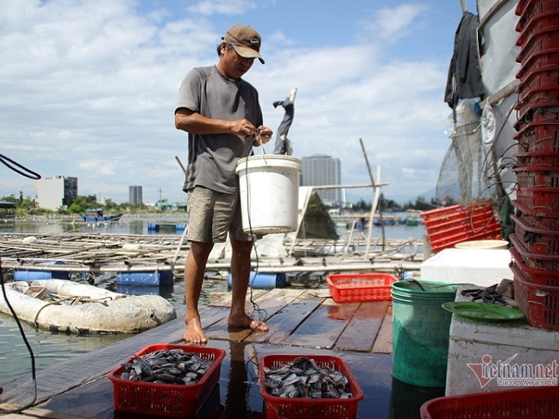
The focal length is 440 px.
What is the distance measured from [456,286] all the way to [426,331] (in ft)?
1.74

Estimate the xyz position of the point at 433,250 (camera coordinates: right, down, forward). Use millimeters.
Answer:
(2459, 652, 6995)

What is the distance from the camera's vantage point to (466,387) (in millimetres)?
1872

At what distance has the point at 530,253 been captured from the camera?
1853 mm

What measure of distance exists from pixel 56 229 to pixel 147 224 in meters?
17.7

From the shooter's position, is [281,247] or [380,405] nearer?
[380,405]

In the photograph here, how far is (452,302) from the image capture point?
2.12m

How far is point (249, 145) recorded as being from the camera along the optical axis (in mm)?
3258

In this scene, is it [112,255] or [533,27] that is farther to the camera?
[112,255]

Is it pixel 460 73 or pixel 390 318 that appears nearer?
pixel 390 318

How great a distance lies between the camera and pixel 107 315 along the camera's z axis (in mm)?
7003

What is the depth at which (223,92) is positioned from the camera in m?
3.23

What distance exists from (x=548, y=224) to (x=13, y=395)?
2551 millimetres

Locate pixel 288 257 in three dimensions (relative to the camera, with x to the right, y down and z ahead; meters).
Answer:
(0.23, 1.28, 11.60)

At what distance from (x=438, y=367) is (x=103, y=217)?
64.7 metres

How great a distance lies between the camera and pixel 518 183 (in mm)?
2214

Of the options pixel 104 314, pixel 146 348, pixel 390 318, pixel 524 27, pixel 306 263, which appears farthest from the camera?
pixel 306 263

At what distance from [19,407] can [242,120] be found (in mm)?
2046

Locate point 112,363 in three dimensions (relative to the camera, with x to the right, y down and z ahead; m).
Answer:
(-1.00, 0.93, 2.62)

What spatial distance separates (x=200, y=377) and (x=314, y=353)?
0.97 m

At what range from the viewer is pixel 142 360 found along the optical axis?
2.17 meters

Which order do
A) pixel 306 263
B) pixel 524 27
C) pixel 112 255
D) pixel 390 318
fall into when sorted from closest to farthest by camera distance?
pixel 524 27 → pixel 390 318 → pixel 306 263 → pixel 112 255

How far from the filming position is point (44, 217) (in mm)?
75083
